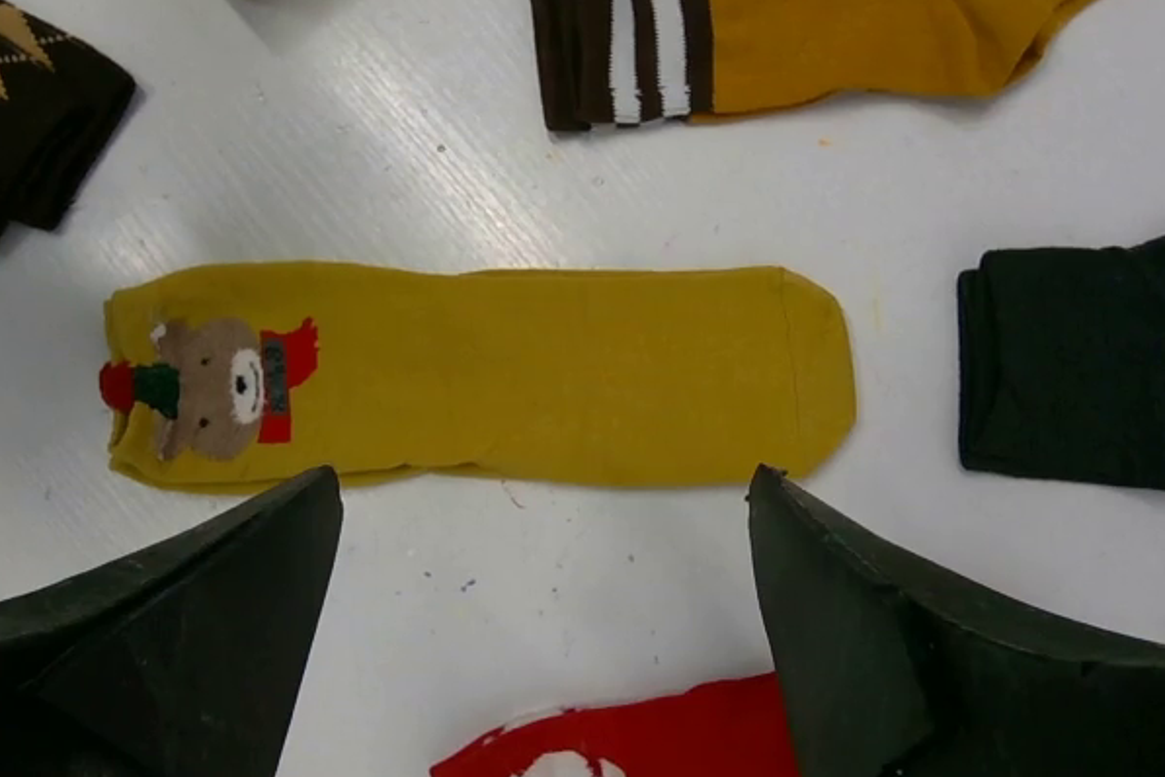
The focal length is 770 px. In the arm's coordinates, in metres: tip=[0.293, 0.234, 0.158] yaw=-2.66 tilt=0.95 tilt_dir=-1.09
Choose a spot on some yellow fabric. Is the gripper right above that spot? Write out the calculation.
Yellow fabric: pixel (822, 10)
Where the gripper would land: (557, 469)
Error right in the image ≈ 0.103 m
Error up in the image ≈ 0.178 m
Image right, in the arm's axes = (cos(yaw), sin(yaw)) = (cos(-2.66), sin(-2.66)) = (-0.886, -0.463)
Image up, in the arm's axes = (-sin(yaw), cos(yaw)) = (0.463, -0.886)
Move = error right × image right + error up × image up = 0.103 × (-0.886, -0.463) + 0.178 × (0.463, -0.886) = (-0.009, -0.205) m
Target = tip + move = (0.293, 0.234) + (-0.009, -0.205) = (0.284, 0.029) m
Length of the move = √((-0.009)² + (-0.205)²) = 0.205 m
Lined up (within 0.02 m)? 0.205 ≥ 0.02, so no
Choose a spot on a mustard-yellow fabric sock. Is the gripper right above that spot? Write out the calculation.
Mustard-yellow fabric sock: pixel (250, 375)
Where the gripper would land: (557, 469)
Error right in the image ≈ -0.116 m
Error up in the image ≈ 0.035 m
Image right, in the arm's axes = (cos(yaw), sin(yaw)) = (cos(-2.66), sin(-2.66)) = (-0.886, -0.463)
Image up, in the arm's axes = (-sin(yaw), cos(yaw)) = (0.463, -0.886)
Move = error right × image right + error up × image up = -0.116 × (-0.886, -0.463) + 0.035 × (0.463, -0.886) = (0.119, 0.023) m
Target = tip + move = (0.293, 0.234) + (0.119, 0.023) = (0.412, 0.257) m
Length of the move = √(0.119² + 0.023²) = 0.121 m
Lined up (within 0.02 m)? 0.121 ≥ 0.02, so no
